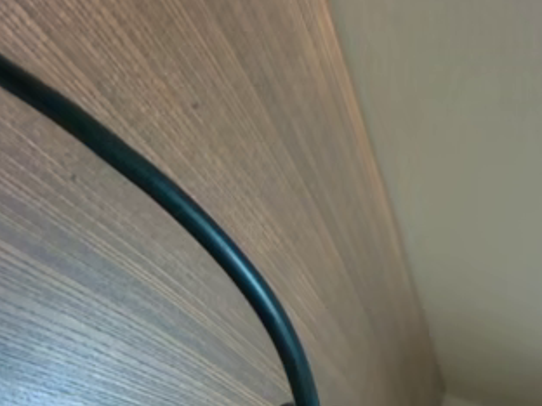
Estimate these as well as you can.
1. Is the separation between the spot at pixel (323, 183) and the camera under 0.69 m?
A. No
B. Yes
B.
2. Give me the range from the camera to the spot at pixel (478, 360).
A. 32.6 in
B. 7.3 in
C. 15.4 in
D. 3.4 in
A.
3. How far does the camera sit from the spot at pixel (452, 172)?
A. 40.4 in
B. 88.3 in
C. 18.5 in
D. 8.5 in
C.
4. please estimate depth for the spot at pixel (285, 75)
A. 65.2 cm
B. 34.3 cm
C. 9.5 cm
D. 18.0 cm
B.
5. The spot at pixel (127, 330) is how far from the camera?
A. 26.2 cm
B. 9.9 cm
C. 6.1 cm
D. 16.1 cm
A.
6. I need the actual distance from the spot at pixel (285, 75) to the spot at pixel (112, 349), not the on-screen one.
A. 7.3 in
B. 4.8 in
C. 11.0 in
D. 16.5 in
A.
